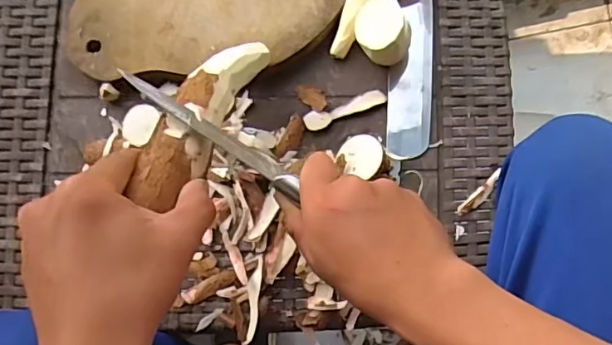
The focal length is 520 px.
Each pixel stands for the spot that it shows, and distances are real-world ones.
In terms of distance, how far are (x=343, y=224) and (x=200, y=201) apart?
0.267 ft

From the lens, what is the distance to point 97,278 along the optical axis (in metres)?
0.247

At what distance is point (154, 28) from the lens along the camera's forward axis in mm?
466

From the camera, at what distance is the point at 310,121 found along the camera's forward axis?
0.445m

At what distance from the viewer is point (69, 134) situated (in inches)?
18.24

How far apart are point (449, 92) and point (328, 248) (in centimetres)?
22.2

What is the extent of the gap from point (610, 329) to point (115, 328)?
0.870 ft

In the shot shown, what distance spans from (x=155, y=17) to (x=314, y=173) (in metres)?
0.235

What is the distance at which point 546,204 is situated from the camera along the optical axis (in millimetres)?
316

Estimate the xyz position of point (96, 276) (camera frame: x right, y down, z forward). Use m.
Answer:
(-0.094, 0.049, 0.247)

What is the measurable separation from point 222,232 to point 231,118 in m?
0.095

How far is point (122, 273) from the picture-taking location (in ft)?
0.823

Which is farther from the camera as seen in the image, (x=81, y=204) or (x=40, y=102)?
(x=40, y=102)

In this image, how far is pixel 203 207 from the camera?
300 millimetres

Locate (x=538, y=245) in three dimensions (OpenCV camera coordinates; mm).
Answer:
(149, 47, 313)

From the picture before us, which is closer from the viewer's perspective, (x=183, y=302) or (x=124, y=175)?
(x=124, y=175)

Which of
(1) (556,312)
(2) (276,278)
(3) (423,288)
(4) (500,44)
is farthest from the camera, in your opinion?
(4) (500,44)

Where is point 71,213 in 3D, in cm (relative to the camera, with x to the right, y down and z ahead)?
(-10.6, 2.0, 25.6)

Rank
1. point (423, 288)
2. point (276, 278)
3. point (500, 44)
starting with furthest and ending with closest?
1. point (500, 44)
2. point (276, 278)
3. point (423, 288)

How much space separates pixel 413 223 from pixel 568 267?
105 mm

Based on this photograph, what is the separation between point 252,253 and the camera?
16.71 inches

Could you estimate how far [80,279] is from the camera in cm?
24.7

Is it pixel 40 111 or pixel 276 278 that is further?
pixel 40 111
